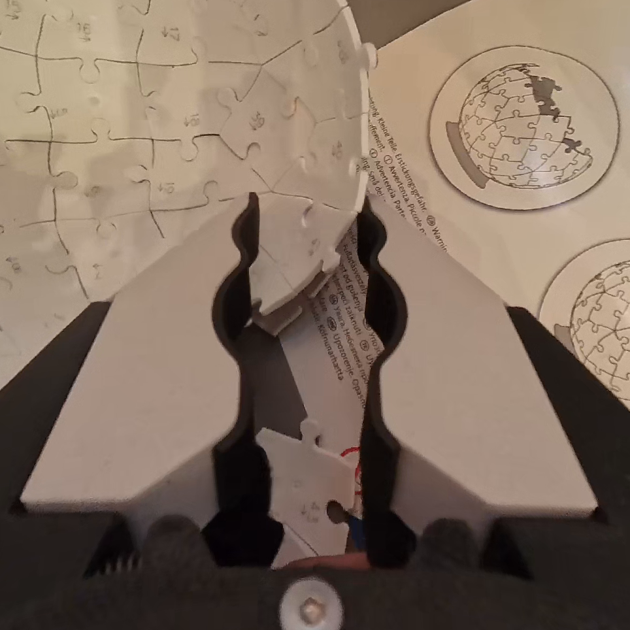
Would you say the surface at (493, 512) sits under 0.034 m away from the camera?
Answer: nope
What distance is the surface at (330, 377) from the camera at (meters)? Reply in plain English.
Answer: In camera coordinates, the surface at (330, 377) has a depth of 0.150 m.
The surface at (564, 92) and the surface at (332, 302): distance (meters)? Reply in plain English.
Answer: In the real scene, the surface at (564, 92) and the surface at (332, 302) are separated by 0.088 m, point to point.
Checking: how far is the surface at (85, 297) from my camera right now (meters)? Reply in plain English.
Answer: The photo places the surface at (85, 297) at a depth of 0.148 m.
Compute the norm of the vector from the surface at (85, 297) to the surface at (330, 377). Report lengths in meters. Reply in plain English.
Answer: The surface at (330, 377) lies at a distance from the surface at (85, 297) of about 0.072 m.
